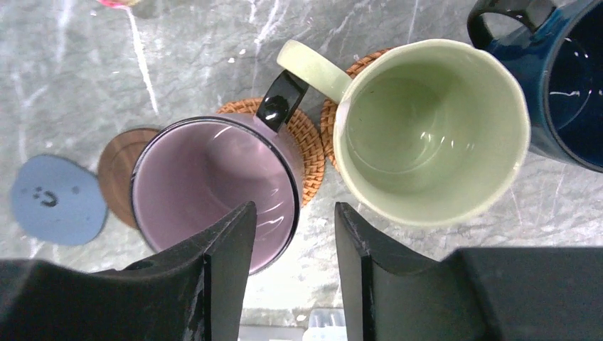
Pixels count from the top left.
To grasp the pale green-cream glazed mug @ (432, 129), the jaws have to slide right.
The arm's lateral step to align the jaws with the navy blue mug @ (549, 52) is 0.115 metres to the right.
Moving straight along its axis, the tool tip reaches the level of the light blue coaster @ (59, 206) after 0.065 metres.
The gap between the jaw tips and the glossy mauve-grey ceramic mug @ (220, 161) is about 0.113 metres.
Projected onto the approach axis, the distance from the fingertips to the woven coaster @ (300, 126) comes to 0.094 metres.
The TCP must translate sideways to align with the light blue coaster @ (59, 206), by 0.212 metres to the left.
